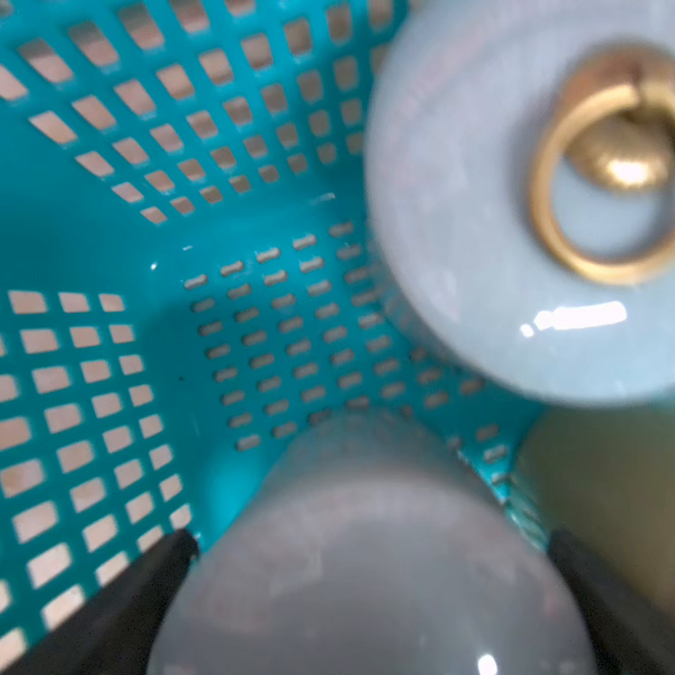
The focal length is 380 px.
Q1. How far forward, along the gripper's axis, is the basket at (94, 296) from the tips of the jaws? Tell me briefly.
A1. Still 2.1 inches.

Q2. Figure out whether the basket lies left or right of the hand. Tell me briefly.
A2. Left!

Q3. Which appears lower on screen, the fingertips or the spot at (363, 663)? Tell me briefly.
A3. The spot at (363, 663) is lower in the 2D image.

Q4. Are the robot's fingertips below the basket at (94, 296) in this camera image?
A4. Yes.

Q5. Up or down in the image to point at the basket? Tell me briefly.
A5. Up, toward the basket.

